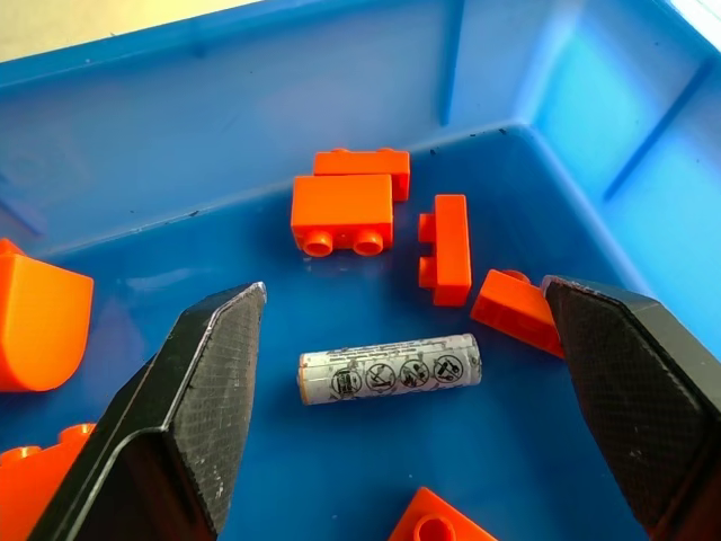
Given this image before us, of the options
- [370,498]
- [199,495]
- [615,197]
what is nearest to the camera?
[199,495]

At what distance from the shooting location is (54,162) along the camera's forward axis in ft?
0.436

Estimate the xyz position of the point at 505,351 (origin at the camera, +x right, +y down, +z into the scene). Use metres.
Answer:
(0.046, 0.025, 0.136)

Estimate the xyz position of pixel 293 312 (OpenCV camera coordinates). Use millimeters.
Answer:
(-20, 14, 146)

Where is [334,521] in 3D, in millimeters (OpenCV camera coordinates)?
(-6, 67, 117)

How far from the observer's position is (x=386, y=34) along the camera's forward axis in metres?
0.135

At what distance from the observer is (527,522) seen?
112 mm

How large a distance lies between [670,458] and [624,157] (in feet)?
0.344

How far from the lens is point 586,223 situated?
0.508ft

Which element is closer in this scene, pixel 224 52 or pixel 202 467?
pixel 202 467

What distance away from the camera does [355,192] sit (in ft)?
0.483

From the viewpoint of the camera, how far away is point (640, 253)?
0.459ft

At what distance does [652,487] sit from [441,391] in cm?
6.9

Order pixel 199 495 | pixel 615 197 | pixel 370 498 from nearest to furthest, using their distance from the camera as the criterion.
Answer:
pixel 199 495 < pixel 370 498 < pixel 615 197

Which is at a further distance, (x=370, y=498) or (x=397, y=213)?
(x=397, y=213)

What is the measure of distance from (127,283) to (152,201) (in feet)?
0.098

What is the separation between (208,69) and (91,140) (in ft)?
0.136

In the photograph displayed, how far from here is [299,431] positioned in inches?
5.06

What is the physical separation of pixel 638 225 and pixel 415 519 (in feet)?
0.358

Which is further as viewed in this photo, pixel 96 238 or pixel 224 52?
pixel 96 238

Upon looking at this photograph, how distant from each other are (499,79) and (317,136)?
0.069 metres

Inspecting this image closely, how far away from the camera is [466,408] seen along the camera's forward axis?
0.423ft

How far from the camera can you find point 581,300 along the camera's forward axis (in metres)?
0.087
